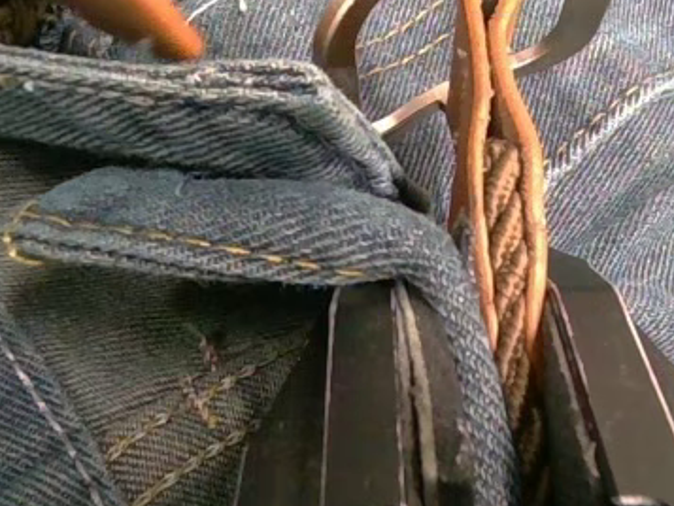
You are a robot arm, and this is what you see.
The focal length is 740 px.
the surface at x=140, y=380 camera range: 3.8 inches
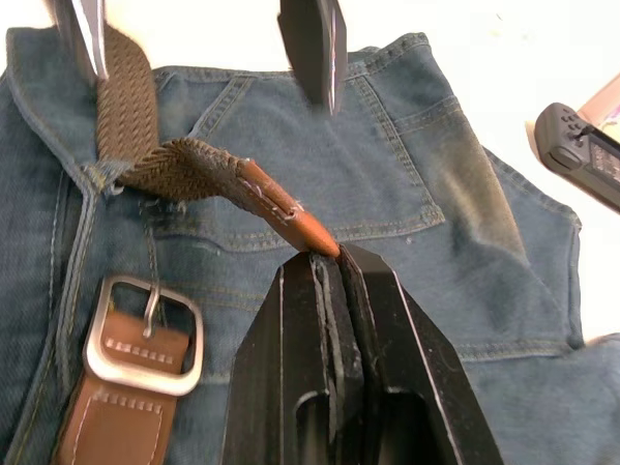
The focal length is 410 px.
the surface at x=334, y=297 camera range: 2.9 inches
